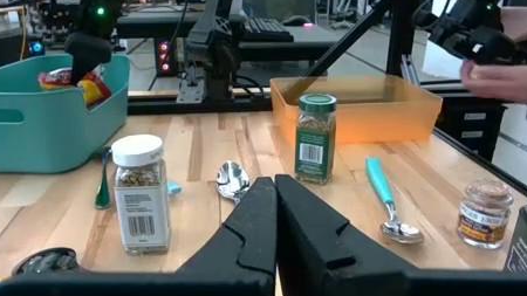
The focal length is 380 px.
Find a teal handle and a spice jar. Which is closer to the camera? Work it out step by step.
Teal handle: pixel (375, 170), depth ≈ 48.4 cm
Spice jar: pixel (141, 187), depth ≈ 33.5 cm
Compare the depths: 33.5 < 48.4
Closer to the camera: spice jar
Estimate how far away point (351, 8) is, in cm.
407.6
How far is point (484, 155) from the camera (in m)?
0.818
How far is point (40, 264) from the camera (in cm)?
32.6
